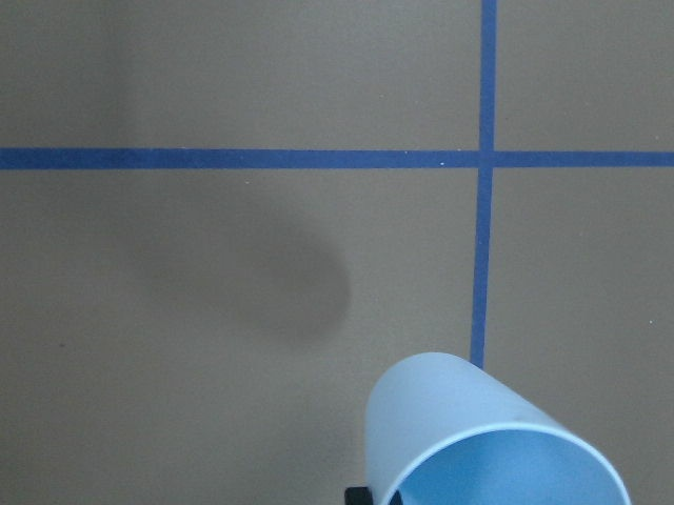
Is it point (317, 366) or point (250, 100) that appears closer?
point (250, 100)

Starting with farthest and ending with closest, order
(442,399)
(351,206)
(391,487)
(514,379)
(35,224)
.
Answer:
(514,379) → (351,206) → (35,224) → (442,399) → (391,487)

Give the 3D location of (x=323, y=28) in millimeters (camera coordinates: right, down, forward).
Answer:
(-7, -117, 253)

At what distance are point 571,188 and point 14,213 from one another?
310 millimetres

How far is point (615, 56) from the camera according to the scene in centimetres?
30.2

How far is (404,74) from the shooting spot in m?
0.268

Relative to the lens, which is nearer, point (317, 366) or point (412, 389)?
point (412, 389)

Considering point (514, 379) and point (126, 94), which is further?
point (514, 379)

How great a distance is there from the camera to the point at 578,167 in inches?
12.09

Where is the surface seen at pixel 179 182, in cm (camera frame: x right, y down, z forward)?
(-7.9, -3.6, 24.5)

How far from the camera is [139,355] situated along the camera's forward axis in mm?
252

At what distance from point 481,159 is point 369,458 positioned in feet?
0.616

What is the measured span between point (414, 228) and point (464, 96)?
0.081 metres

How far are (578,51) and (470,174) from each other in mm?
102

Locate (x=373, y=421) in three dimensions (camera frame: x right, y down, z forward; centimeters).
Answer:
(1.4, 6.4, 18.7)

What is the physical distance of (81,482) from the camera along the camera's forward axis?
0.833ft

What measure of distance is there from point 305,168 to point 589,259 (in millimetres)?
197

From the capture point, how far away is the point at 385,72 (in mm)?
265

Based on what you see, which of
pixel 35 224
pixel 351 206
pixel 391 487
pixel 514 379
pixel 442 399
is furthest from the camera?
pixel 514 379

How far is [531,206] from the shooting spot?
0.991ft

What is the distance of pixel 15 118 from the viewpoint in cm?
22.2

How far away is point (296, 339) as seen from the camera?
274 millimetres

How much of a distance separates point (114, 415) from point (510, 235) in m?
0.246
